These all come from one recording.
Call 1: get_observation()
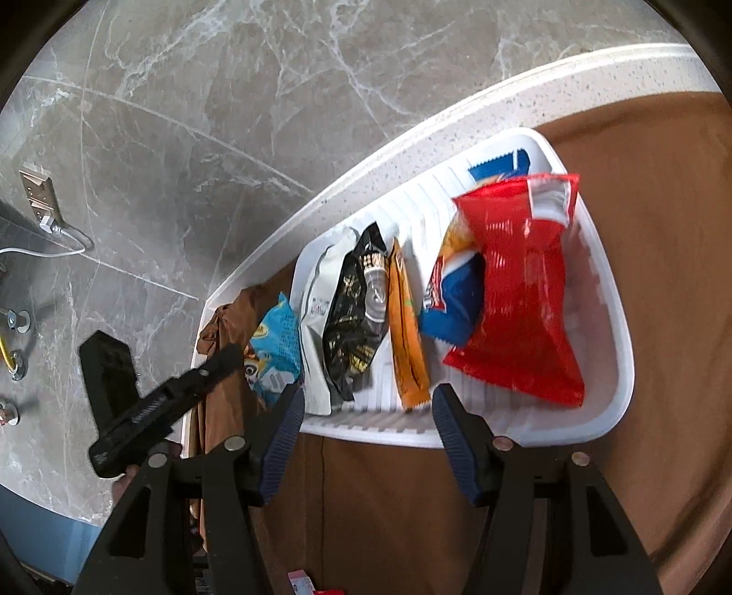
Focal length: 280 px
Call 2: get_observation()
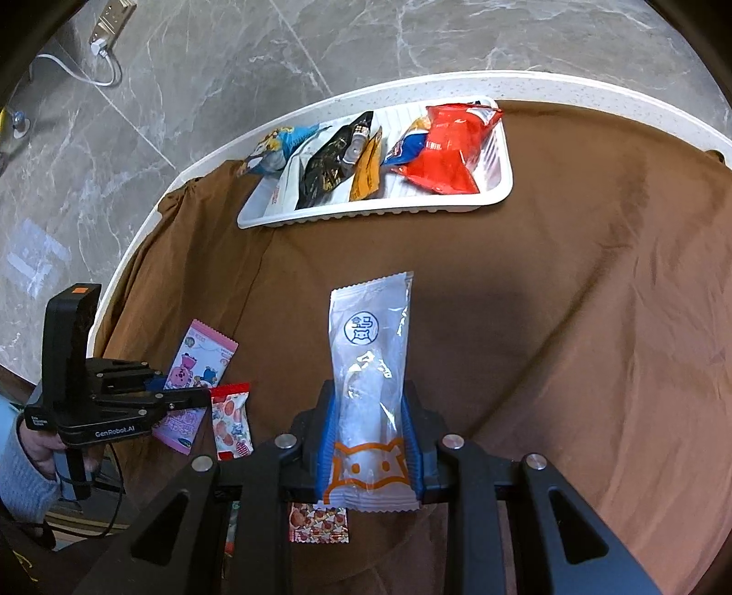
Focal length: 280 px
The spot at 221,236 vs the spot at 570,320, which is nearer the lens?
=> Closer: the spot at 570,320
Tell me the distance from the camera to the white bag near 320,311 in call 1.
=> Depth: 0.231 m.
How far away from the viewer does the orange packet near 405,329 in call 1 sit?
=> It's roughly 0.177 m from the lens.
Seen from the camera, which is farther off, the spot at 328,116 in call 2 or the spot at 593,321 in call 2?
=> The spot at 328,116 in call 2 is more distant.
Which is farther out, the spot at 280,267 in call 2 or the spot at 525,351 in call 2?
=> I'd go with the spot at 280,267 in call 2.
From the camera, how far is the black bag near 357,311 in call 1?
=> The depth is 0.213 m.
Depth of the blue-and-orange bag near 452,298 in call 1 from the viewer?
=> It's roughly 0.147 m from the lens.
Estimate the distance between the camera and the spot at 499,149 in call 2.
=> The spot at 499,149 in call 2 sits about 0.178 m away.
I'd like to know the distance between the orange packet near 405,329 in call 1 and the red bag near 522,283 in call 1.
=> 0.086 m
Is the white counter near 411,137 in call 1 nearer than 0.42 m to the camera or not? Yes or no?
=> yes
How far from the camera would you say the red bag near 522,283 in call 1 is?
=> Around 0.106 m.
